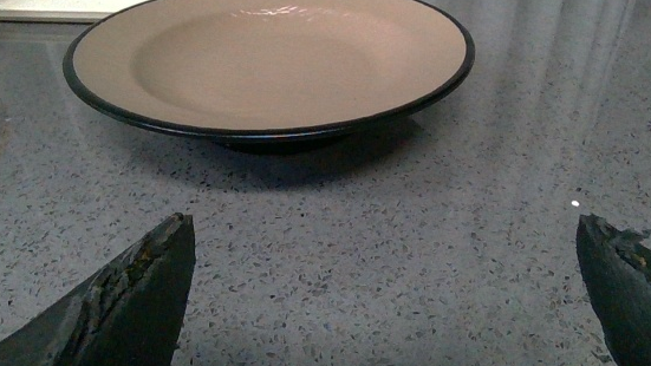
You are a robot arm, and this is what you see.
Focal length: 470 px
the plate at <273, 51> from gripper fingertips (centimetres) = 24.1
